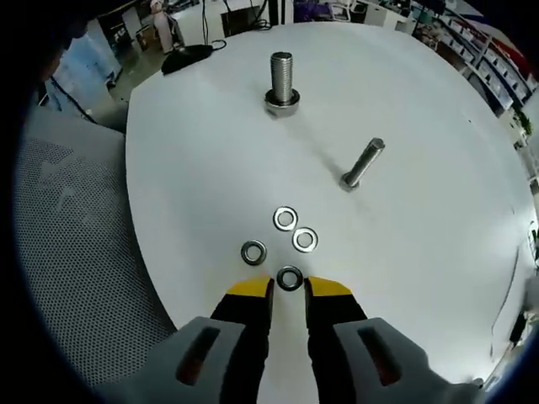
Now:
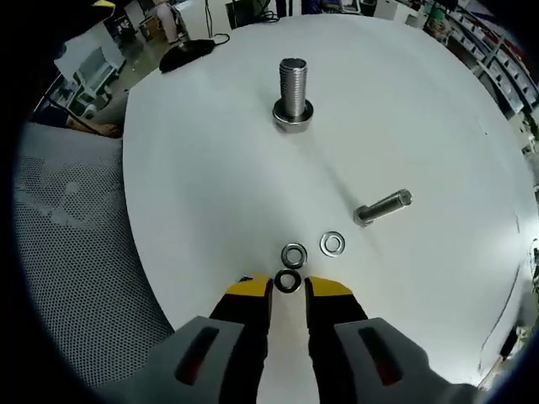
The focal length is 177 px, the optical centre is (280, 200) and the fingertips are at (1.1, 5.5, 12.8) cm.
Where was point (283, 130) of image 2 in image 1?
[274, 115]
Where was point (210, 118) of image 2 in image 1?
[210, 109]
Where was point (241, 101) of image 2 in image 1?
[237, 94]
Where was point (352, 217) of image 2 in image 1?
[338, 184]
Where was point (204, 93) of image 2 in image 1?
[203, 90]
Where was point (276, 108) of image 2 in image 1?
[267, 97]
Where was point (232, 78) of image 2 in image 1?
[229, 77]
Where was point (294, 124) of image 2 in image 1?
[283, 108]
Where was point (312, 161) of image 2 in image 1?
[300, 139]
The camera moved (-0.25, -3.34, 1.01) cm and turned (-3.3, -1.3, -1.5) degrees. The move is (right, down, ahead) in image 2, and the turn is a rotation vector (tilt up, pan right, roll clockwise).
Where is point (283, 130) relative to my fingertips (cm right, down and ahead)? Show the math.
Same point in image 1: (274, 115)
Lens distortion: too large to triangulate
Depth by eye ~ 15.5 cm
Right of the camera ~ 0.3 cm
Down from the camera ~ -6.5 cm
From the fingertips = (right, down, depth) - fingertips = (0.3, -6.5, 15.5) - (1.1, 5.5, 12.8) = (-0.8, -12.0, 2.7) cm
Between the fingers? no
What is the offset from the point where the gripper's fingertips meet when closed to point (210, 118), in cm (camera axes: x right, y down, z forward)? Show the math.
Same point in image 1: (210, 109)
Lens distortion: too large to triangulate
Depth by eye ~ 16.5 cm
Right of the camera ~ -7.5 cm
Down from the camera ~ -8.8 cm
From the fingertips = (right, down, depth) - fingertips = (-7.5, -8.8, 16.5) - (1.1, 5.5, 12.8) = (-8.6, -14.3, 3.7) cm
Between the fingers? no
